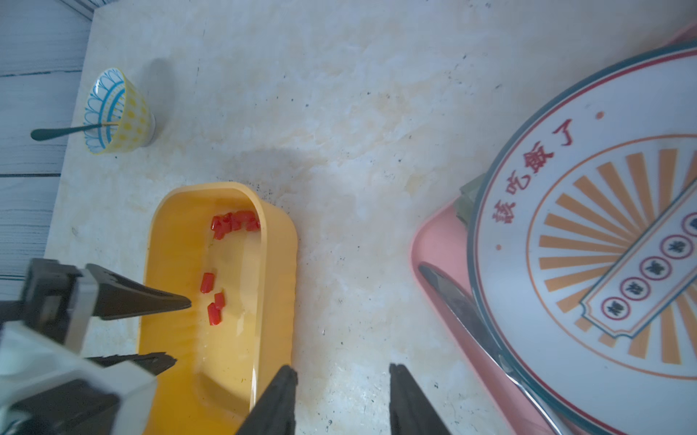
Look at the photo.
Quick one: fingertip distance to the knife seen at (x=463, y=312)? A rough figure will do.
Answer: My estimate: 5 inches.
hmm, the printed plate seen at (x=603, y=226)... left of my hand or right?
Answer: Right, as far as I can tell.
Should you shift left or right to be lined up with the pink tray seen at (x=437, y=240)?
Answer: right
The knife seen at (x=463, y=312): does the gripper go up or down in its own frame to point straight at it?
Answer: To aim directly at the knife seen at (x=463, y=312), the end effector must shift, in its own frame, down.
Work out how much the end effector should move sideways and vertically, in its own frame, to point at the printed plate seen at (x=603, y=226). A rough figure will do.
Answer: Move 6 inches to the right and 1 inch up.
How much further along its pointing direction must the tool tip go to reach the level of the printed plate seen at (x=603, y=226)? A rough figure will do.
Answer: 3 inches along the approach axis.
